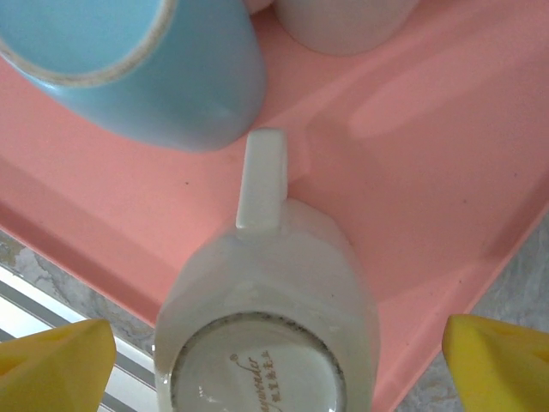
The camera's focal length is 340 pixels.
**Question:** I need to know which of the light blue mug and the pink plastic tray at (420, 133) is closer to the gripper fingertips.
**Answer:** light blue mug

